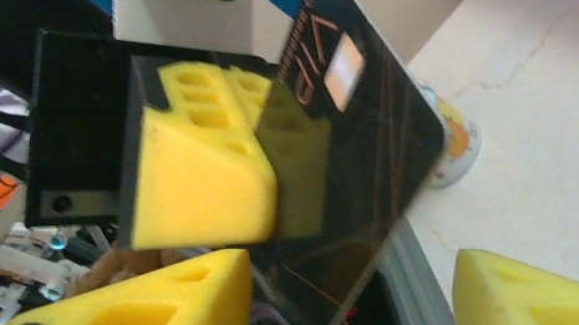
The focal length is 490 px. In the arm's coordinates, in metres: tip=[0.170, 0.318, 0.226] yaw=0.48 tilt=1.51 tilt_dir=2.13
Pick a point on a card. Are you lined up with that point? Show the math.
Card: pixel (349, 125)
Spot straight below the gripper: (353, 274)
Gap right in the image ≈ 0.022 m
Gap up in the image ≈ 0.005 m
Image right, in the arm's axes = (cos(yaw), sin(yaw)) = (cos(0.48), sin(0.48)) = (0.887, 0.462)
Image up, in the arm's axes = (-sin(yaw), cos(yaw)) = (-0.462, 0.887)
Move = gap right × image right + gap up × image up = 0.022 × (0.887, 0.462) + 0.005 × (-0.462, 0.887) = (0.017, 0.015) m
New position = tip + move = (0.170, 0.318) + (0.017, 0.015) = (0.187, 0.333) m
Length of the move = √(0.017² + 0.015²) = 0.023 m
Lined up (within 0.02 m)? 0.023 ≥ 0.02, so no
